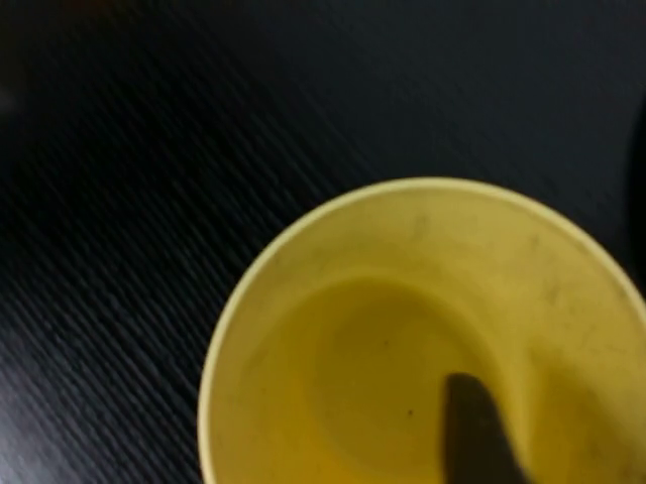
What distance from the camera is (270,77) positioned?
0.20 metres

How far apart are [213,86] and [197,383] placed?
0.310ft

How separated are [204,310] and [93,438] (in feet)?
0.16

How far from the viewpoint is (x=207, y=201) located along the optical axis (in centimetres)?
19.1

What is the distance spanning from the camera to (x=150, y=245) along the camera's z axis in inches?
7.45

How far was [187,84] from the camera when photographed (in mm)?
199

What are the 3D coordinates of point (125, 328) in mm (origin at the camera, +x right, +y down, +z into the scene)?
(-57, 24, 185)

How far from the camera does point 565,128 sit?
0.635 feet

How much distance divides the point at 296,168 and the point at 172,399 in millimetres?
80

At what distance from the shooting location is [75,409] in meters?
0.18

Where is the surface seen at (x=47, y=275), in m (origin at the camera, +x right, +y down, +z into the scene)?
(-0.082, 0.008, 0.189)

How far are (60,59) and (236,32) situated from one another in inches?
2.31

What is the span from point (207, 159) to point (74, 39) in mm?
62

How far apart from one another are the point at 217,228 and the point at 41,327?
6.0 centimetres

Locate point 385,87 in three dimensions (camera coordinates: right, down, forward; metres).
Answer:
(0.023, -0.052, 0.197)

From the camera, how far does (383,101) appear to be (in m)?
0.20

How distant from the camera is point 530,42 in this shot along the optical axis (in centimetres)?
19.9

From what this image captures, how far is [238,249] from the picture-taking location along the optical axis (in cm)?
18.9
